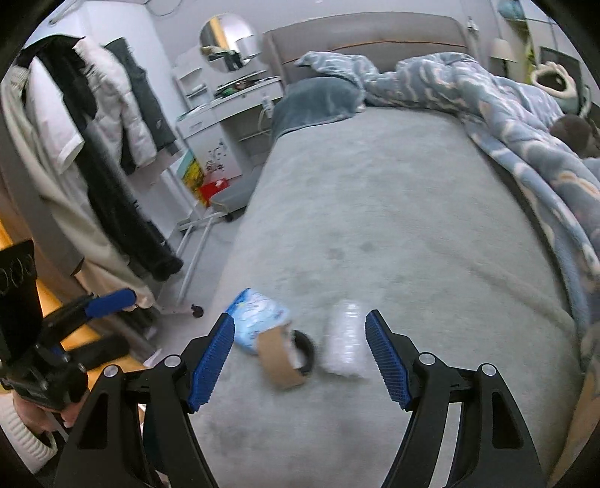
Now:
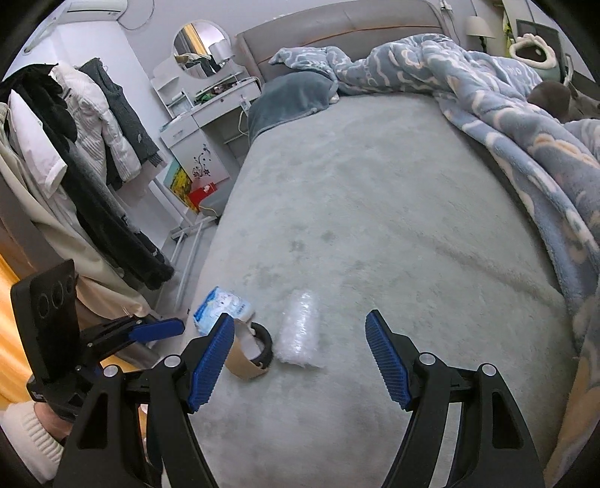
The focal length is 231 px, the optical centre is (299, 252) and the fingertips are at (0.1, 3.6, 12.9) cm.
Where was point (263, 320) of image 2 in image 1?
[302, 328]
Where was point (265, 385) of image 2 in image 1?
[304, 395]
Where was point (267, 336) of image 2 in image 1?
[309, 345]
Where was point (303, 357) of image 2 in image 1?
[353, 368]
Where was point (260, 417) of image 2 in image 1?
[296, 428]
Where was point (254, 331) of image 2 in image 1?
[294, 339]
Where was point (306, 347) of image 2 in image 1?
[357, 358]
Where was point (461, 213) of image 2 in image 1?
[491, 236]
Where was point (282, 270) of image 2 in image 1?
[320, 277]
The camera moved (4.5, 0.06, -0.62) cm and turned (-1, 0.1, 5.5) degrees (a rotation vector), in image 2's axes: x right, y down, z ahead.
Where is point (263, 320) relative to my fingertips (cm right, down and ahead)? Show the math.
In image 1: (302, 328)
Lens distortion: small
With the camera's turn undone = (302, 328) rotated by (1, -0.1, -5.5) degrees = (309, 323)
Disparity in x = 309 - 263 = 46 px
Pixels from centre = 309 - 299 = 10 px
Depth = (focal length * move right - pixels from centre * move ahead) / disparity = (231 * 4.5 - 10 * (-0.62)) / 46 = (1039.5 - (-6.2)) / 46 = 1045.7 / 46 = 22.7 cm
Right of the camera ≈ -3.7 cm
Down from the camera ≈ 7.0 cm
From the fingertips = (right, down, depth) - fingertips = (-3.7, 7.0, 22.7) - (0.1, 3.6, 12.9) = (-3.8, 3.4, 9.8) cm
Between the fingers? no
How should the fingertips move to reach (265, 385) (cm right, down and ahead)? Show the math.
In image 1: (304, 395)
Lens distortion: too large to triangulate
Depth ≈ 17.8 cm
Right of the camera ≈ -3.0 cm
Down from the camera ≈ 11.7 cm
From the fingertips = (right, down, depth) - fingertips = (-3.0, 11.7, 17.8) - (0.1, 3.6, 12.9) = (-3.1, 8.1, 4.9) cm
Between the fingers? no
